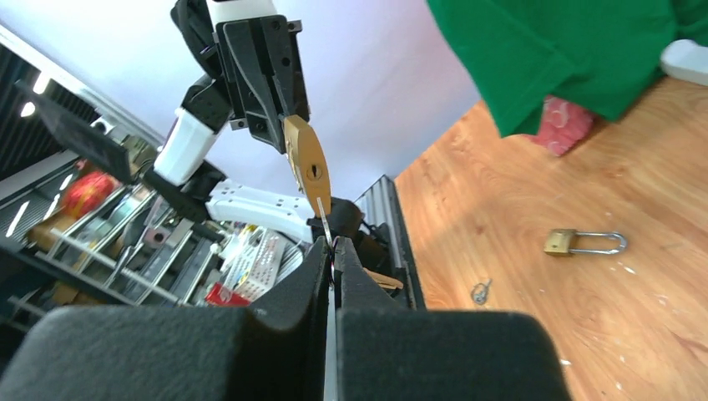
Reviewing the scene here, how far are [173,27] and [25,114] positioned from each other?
4159mm

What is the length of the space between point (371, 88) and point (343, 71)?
7.3cm

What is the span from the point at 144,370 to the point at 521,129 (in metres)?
0.454

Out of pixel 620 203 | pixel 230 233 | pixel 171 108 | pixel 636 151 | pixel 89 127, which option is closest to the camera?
pixel 620 203

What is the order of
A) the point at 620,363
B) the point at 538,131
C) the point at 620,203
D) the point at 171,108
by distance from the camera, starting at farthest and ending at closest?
the point at 171,108 → the point at 538,131 → the point at 620,203 → the point at 620,363

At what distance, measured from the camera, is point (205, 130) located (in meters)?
0.478

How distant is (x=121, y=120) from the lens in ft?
2.695

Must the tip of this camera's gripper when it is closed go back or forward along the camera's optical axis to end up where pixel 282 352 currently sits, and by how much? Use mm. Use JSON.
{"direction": "back", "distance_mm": 102}

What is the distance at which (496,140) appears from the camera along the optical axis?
1.995 feet

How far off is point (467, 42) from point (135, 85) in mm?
746

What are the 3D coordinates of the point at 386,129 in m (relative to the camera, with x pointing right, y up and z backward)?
(0.085, 0.160, -0.842)

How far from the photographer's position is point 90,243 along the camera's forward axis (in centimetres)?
393.8

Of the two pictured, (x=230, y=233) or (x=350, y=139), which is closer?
(x=350, y=139)

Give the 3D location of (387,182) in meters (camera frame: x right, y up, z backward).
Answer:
(0.090, 0.038, -0.877)

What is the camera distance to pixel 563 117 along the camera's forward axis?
0.440m

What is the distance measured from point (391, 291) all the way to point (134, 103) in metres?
0.718

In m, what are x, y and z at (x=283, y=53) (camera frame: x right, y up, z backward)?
(-0.058, 0.126, -0.311)

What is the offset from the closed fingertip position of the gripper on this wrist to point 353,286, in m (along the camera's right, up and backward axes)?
(0.007, -0.003, 0.058)

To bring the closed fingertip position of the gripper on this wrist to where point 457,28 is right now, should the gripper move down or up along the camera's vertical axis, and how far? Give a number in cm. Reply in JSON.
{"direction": "up", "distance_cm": 19.2}

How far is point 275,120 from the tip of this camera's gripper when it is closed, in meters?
0.172

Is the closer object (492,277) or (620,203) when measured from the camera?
(620,203)

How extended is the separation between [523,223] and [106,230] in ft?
15.674

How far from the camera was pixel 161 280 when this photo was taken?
165.88 inches

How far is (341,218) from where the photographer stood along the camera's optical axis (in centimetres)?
58.5

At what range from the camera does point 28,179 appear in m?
4.070

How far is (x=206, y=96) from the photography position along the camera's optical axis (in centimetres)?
42.5

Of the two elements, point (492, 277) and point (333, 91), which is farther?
point (333, 91)
